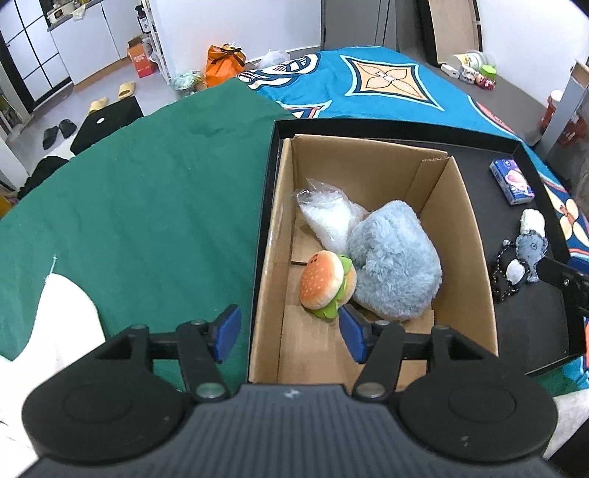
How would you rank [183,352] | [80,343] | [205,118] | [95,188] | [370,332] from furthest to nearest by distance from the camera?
1. [205,118]
2. [95,188]
3. [80,343]
4. [370,332]
5. [183,352]

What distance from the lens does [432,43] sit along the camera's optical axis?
0.50m

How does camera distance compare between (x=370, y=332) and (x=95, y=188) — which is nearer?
(x=370, y=332)

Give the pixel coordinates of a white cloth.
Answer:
(55,324)

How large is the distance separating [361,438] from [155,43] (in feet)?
5.52

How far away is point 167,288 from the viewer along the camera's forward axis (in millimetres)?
253

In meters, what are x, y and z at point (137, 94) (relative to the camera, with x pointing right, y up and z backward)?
(-0.901, 0.888, -1.254)

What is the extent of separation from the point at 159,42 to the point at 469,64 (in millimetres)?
1313

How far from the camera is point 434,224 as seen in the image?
227 mm

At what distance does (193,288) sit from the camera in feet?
0.82

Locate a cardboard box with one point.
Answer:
(464, 206)

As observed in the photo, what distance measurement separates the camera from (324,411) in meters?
0.05

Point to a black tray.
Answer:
[530, 331]

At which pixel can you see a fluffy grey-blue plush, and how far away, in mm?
(396, 257), 166 mm

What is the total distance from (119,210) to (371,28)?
1.31 metres

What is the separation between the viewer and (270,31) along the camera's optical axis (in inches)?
43.22

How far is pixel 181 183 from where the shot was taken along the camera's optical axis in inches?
12.64

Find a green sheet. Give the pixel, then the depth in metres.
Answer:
[129, 202], 0.312 metres

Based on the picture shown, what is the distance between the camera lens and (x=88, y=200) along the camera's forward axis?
12.63 inches

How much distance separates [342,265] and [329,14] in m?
1.57

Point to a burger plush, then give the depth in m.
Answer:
(326, 283), 0.187 m

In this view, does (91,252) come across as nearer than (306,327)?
No

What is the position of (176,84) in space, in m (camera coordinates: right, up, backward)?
(-0.509, 0.720, -0.998)
